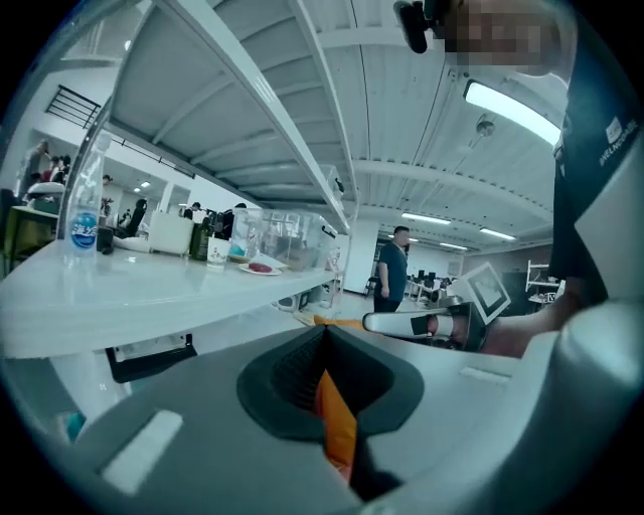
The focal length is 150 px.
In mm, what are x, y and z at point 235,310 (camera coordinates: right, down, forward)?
(-176, 113, 266)

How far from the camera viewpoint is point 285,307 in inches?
46.48

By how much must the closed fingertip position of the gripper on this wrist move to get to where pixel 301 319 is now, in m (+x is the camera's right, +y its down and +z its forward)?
(-0.181, 0.437, 0.961)

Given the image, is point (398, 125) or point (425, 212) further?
point (425, 212)

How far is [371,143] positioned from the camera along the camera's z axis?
1947 mm

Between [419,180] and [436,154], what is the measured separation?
763 mm

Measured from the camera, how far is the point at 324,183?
61.1cm

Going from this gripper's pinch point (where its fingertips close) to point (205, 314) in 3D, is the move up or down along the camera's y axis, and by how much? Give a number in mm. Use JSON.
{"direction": "down", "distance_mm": 45}

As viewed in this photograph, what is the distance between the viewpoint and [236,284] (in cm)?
31.4

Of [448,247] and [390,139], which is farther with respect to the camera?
[448,247]

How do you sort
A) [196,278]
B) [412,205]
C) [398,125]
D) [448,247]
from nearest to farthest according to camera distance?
1. [196,278]
2. [398,125]
3. [412,205]
4. [448,247]

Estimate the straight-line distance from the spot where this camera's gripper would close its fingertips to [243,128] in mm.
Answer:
535

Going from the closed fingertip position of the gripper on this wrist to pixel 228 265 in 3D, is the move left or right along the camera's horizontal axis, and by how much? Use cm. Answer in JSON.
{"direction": "left", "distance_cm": 35.3}

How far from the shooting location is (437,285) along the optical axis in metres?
3.775

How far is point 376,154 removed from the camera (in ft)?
7.102

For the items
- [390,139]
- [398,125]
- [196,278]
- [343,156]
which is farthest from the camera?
[390,139]

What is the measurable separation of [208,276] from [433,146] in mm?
2728

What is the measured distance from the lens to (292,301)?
1186mm

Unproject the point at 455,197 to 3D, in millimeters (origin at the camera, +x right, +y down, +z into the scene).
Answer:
(2790, -1201, 2544)

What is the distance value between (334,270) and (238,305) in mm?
942

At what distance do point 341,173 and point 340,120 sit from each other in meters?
0.588

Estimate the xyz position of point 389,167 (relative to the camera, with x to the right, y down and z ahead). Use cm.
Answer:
(110.9, -146.9, 226.4)

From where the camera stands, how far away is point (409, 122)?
137.6cm

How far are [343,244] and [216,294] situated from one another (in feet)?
16.548

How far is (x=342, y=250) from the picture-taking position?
5.176 metres

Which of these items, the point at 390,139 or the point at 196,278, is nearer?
the point at 196,278

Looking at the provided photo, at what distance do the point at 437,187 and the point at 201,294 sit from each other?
359.3 cm
